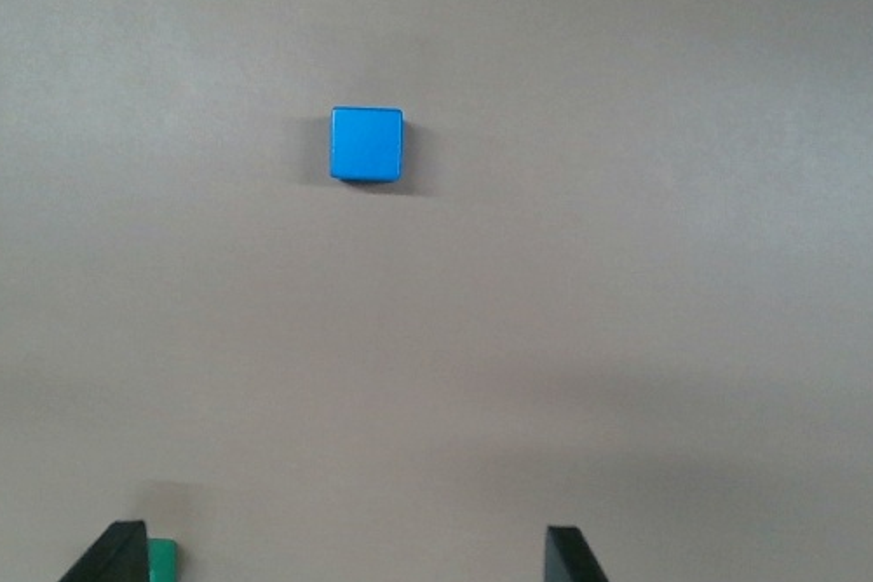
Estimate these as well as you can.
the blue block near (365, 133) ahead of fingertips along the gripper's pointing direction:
33.2 centimetres
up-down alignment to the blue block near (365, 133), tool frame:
up 13.8 centimetres
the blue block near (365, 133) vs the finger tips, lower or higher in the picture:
higher
